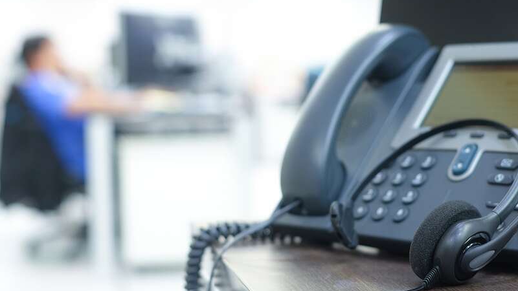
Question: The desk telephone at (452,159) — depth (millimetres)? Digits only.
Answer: 868

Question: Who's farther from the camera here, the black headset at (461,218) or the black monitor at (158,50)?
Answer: black monitor

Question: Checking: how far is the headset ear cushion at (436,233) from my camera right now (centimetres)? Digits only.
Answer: 74.8

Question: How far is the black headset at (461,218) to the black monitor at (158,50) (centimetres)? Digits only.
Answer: 339.9

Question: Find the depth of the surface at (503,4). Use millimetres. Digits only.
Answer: 991

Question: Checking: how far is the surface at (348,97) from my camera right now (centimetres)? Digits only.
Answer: 96.8

